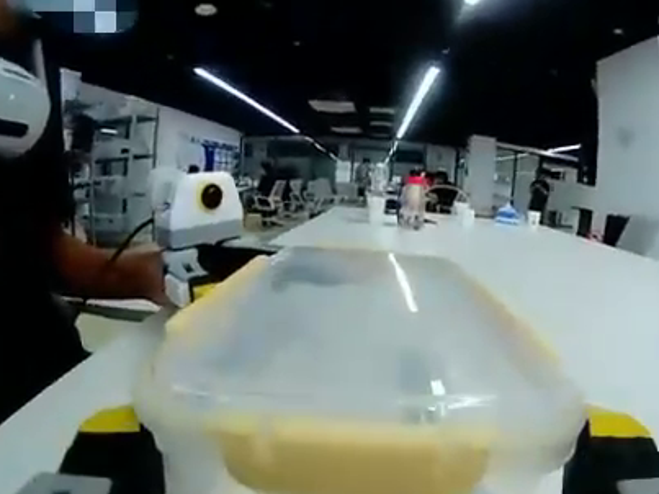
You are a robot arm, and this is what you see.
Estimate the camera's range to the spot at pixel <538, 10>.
214.3 cm.
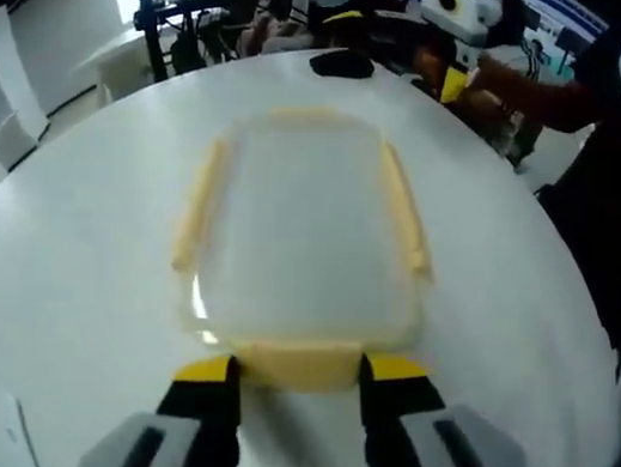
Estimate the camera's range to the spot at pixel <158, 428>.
4.8 cm.
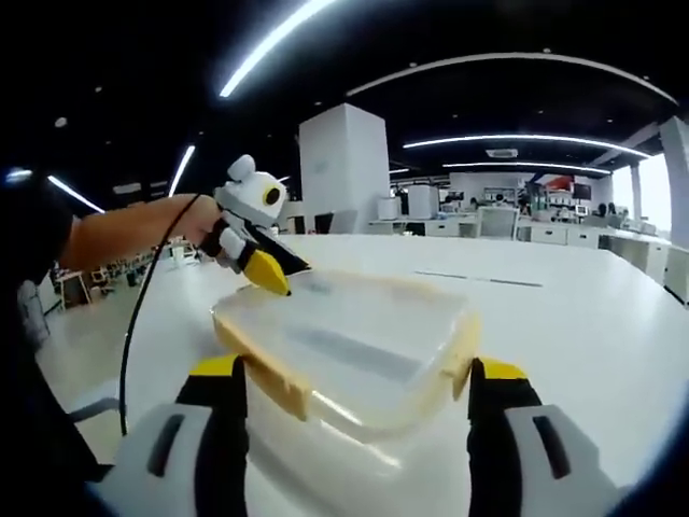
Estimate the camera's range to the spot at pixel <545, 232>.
161.1 cm.
